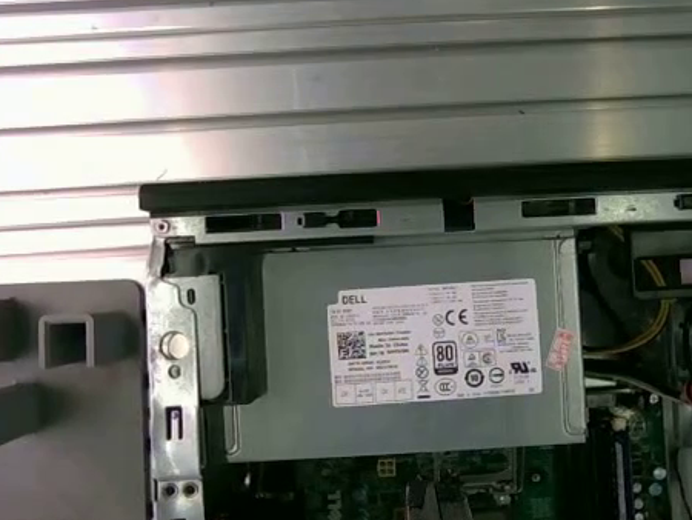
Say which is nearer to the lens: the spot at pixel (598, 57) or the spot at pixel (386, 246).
spot at pixel (386, 246)
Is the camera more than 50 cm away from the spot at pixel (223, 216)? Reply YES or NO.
NO
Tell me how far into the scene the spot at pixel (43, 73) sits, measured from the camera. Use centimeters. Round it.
40
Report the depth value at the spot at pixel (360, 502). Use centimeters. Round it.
36
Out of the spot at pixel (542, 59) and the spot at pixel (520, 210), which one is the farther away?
spot at pixel (542, 59)
